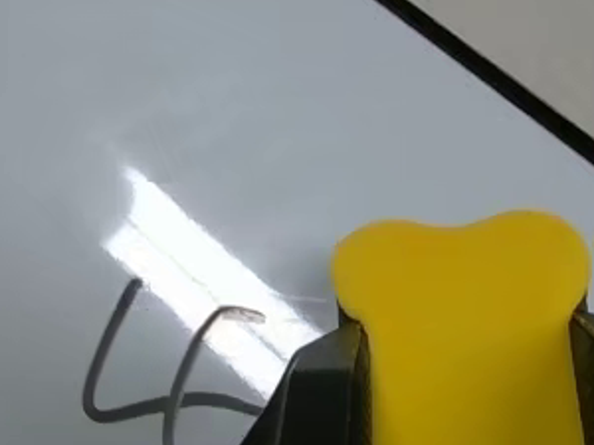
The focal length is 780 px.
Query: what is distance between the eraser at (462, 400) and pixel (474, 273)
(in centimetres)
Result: 1.7 centimetres
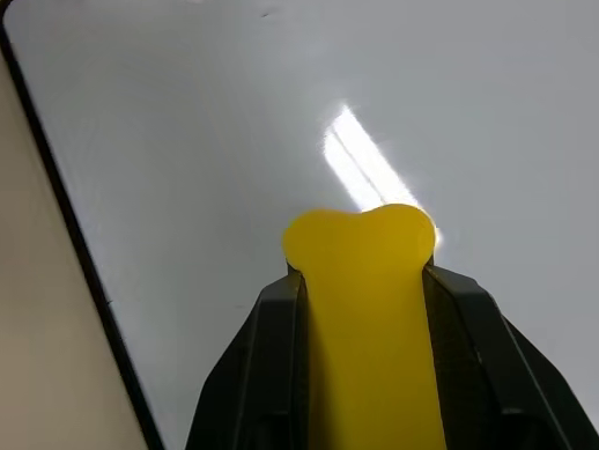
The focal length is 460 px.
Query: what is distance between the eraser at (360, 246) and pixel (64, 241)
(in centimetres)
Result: 9.6 centimetres
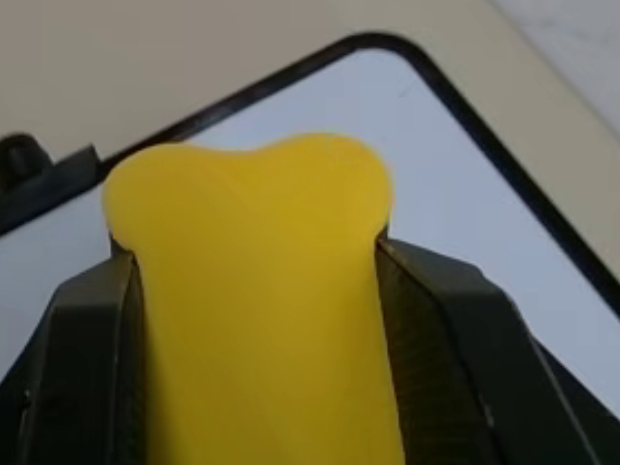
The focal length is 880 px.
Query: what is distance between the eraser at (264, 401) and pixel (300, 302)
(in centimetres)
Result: 1.2 centimetres
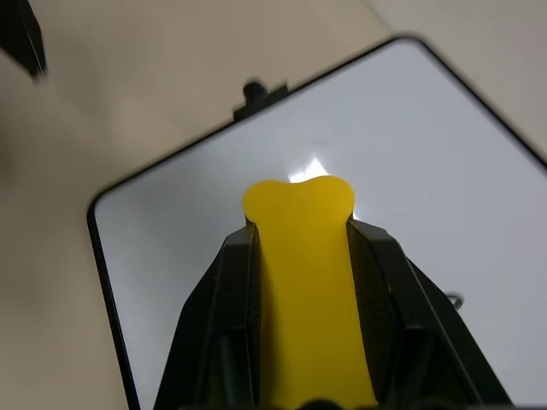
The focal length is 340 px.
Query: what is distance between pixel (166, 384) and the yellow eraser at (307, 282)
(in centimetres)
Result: 4.6 centimetres
